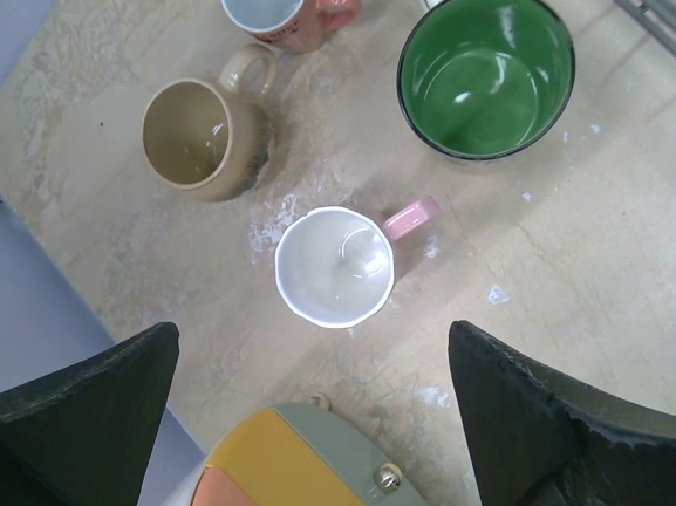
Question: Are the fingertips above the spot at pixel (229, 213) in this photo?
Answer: no

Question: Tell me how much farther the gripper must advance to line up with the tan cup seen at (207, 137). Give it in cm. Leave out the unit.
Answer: 27.8

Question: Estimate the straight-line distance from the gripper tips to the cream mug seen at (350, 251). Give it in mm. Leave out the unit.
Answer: 271

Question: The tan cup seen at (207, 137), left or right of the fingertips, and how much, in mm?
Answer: left 108

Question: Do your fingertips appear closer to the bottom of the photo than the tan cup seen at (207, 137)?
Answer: yes

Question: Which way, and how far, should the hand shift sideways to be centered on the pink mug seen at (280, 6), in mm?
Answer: left 33

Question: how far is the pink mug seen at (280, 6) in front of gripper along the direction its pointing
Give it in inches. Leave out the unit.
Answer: 11.5

